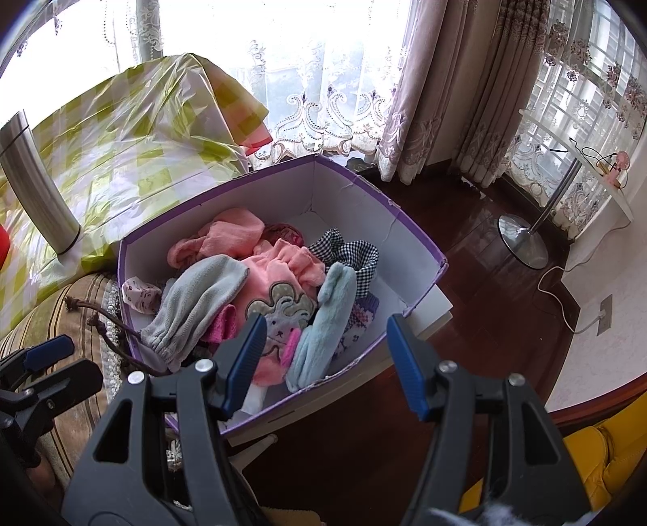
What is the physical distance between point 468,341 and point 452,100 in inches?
45.91

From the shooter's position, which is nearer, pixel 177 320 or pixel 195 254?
pixel 177 320

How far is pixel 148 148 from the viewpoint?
0.36 meters

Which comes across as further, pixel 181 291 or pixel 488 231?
pixel 488 231

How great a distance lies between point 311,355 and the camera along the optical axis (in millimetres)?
195

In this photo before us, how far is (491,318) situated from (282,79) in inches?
51.05

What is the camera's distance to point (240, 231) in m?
0.28

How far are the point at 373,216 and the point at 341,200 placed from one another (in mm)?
62

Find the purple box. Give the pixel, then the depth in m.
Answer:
(420, 259), 0.280 m

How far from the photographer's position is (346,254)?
282 mm

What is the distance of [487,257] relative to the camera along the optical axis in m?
1.12

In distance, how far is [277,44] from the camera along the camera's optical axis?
0.62 m

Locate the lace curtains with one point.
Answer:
(315,105)

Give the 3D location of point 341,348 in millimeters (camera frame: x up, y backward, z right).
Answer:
(-114, -276, 17)

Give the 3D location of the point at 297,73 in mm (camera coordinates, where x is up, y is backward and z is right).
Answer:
(669, -756, -112)

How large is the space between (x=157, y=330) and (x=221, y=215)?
6.73 inches

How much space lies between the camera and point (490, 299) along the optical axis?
960 mm

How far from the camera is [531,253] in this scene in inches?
42.88

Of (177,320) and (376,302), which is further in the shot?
(376,302)
